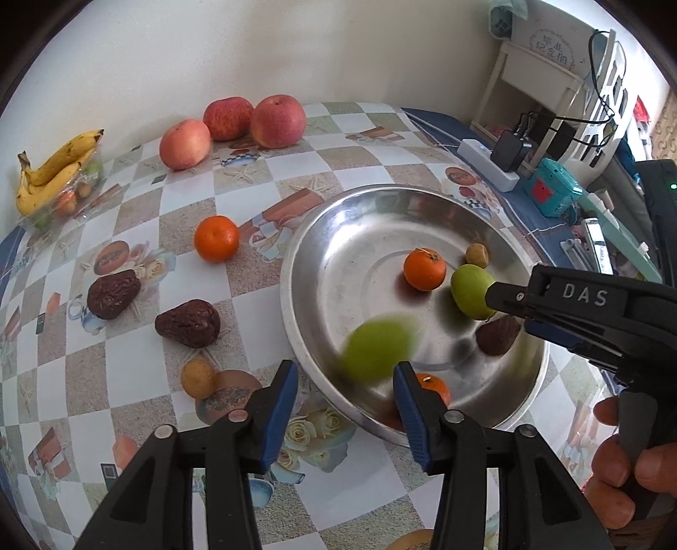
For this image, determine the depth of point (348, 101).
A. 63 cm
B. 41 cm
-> B. 41 cm
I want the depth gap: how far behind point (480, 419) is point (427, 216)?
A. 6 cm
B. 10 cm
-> B. 10 cm
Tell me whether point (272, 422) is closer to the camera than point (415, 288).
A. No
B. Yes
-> B. Yes
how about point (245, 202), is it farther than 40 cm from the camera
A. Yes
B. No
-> B. No
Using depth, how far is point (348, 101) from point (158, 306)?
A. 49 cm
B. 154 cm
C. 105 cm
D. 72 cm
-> A. 49 cm
